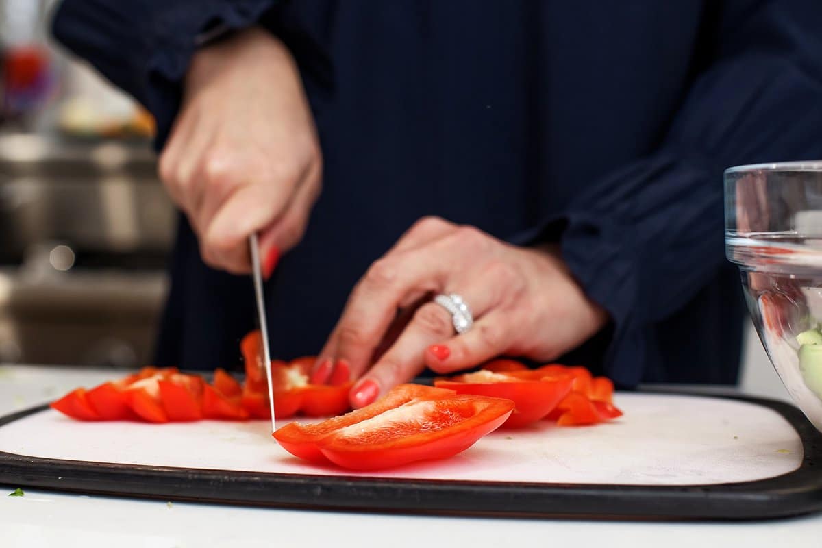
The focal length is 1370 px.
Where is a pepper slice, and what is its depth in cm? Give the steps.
Position in the image: (399, 431)
Endpoints: (283, 447), (512, 409)
Apparent size = √((512 - 283)² + (447 - 409)²) = 232 px
Physical size ≈ 9.1 cm
Depth = focal length × physical size / apparent size = 1370 × 9.1 / 232 = 53.7 cm
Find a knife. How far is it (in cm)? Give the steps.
Position in the image: (262, 320)
Endpoints: (253, 233), (272, 431)
Apparent size = √((272 - 253)² + (431 - 233)²) = 199 px
Physical size ≈ 9.8 cm
Depth = focal length × physical size / apparent size = 1370 × 9.8 / 199 = 67.5 cm
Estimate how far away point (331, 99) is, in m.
0.848
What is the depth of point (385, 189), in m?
0.842
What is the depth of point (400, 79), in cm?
84.1
